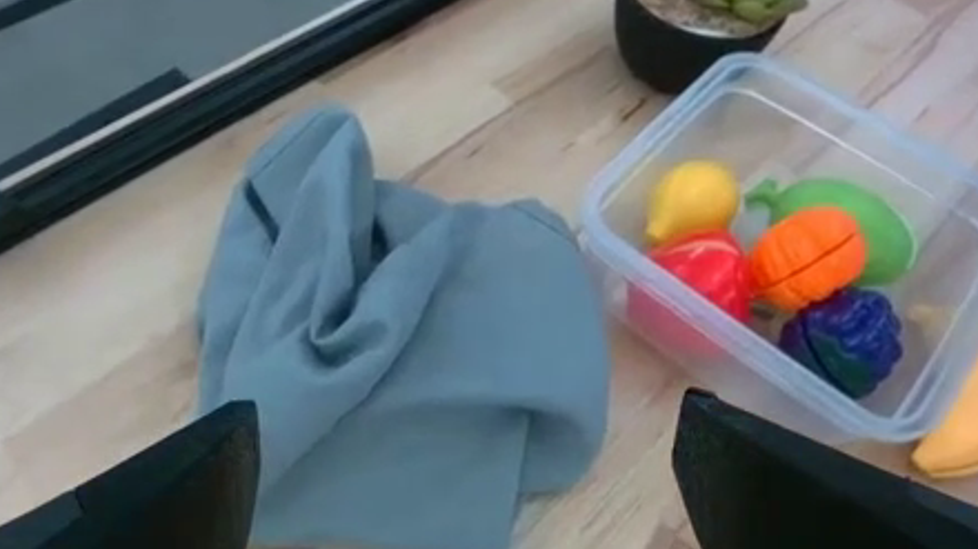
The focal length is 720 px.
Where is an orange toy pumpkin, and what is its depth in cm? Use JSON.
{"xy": [812, 252], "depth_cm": 32.9}
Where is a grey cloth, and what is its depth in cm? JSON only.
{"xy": [401, 327], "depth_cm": 28.5}
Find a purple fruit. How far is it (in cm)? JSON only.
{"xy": [841, 336], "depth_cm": 32.2}
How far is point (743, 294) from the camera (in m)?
0.328
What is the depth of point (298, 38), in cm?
45.0
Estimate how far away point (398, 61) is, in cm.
46.8
